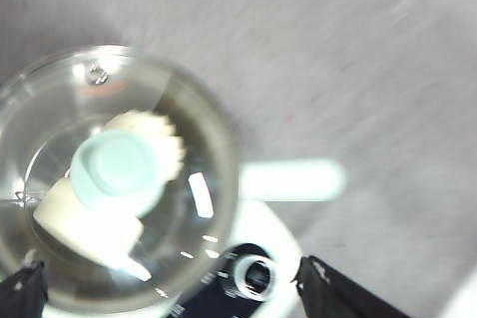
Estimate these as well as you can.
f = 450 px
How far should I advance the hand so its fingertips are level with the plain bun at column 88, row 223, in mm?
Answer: 128
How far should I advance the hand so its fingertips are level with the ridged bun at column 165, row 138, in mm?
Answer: 153
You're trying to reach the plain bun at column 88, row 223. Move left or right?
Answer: left
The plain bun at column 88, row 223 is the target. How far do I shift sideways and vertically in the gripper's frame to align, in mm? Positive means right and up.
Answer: -51, -53
